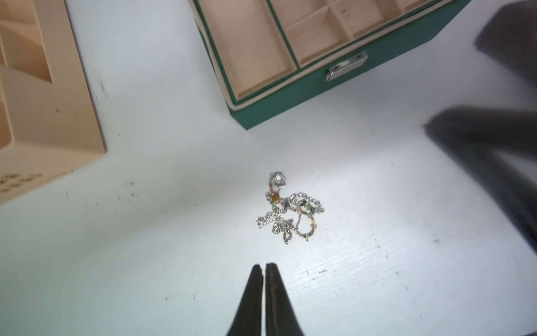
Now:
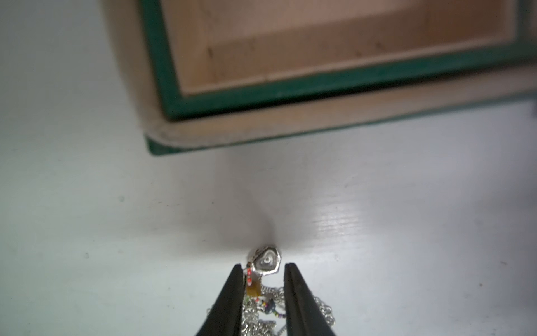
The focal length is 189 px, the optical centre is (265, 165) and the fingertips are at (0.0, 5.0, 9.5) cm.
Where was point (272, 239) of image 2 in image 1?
[279, 168]
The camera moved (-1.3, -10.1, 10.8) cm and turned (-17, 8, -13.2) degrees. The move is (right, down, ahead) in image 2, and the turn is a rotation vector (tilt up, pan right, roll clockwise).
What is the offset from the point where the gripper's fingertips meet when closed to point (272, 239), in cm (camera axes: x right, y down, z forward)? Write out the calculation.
In image 1: (279, 168)
Lens distortion: small
Without the rotation = (279, 168) rotated by (17, -8, 13.2) degrees = (258, 111)
Disparity in y = 111 − 239 = -128 px
Pixels from centre = 111 − 165 = -54 px
Depth = (focal length × move down − pixels from centre × move ahead) / disparity = (189 × (-10.1) − (-54) × 10.8) / (-128) = (-1908.9 − (-583.2)) / (-128) = -1325.7 / (-128) = 10.4 cm
Right of the camera ≈ 0.4 cm
Down from the camera ≈ 3.8 cm
From the fingertips = (right, down, depth) − fingertips = (0.4, 3.8, 10.4) − (0.0, 5.0, 9.5) = (0.4, -1.2, 0.9) cm
Is that point where the fingertips would close? maybe
